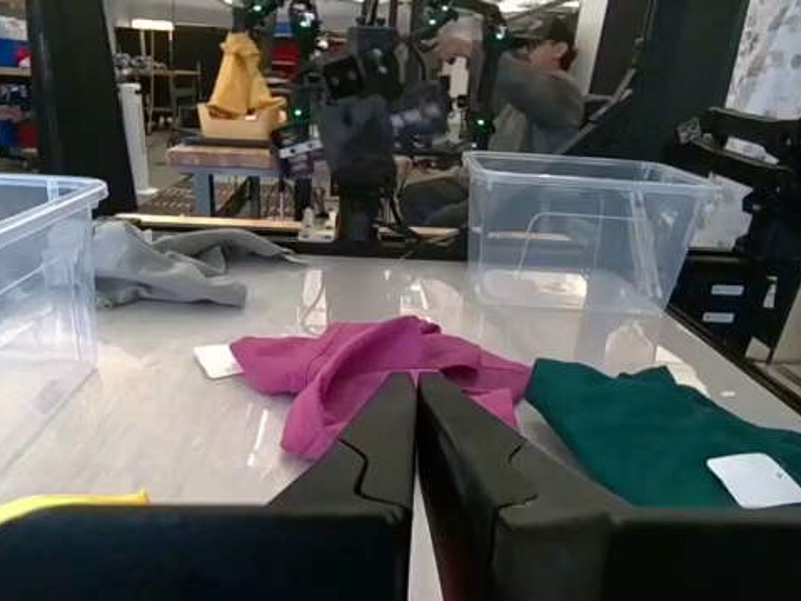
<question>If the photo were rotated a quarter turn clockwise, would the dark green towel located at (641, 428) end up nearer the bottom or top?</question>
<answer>Bottom.</answer>
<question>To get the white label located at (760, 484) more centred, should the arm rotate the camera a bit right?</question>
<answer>Yes.</answer>
